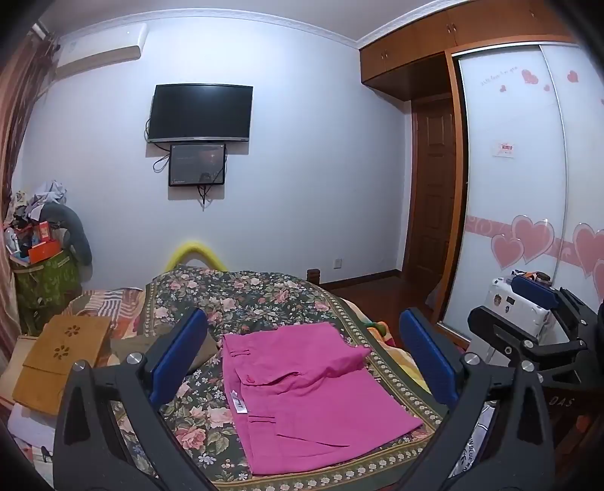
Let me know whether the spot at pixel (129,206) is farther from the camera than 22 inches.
yes
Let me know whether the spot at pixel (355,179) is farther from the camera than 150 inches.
no
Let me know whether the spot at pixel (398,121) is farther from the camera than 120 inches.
no
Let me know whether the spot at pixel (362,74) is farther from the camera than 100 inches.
no
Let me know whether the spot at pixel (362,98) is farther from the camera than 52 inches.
yes
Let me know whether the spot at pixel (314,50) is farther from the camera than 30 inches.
yes
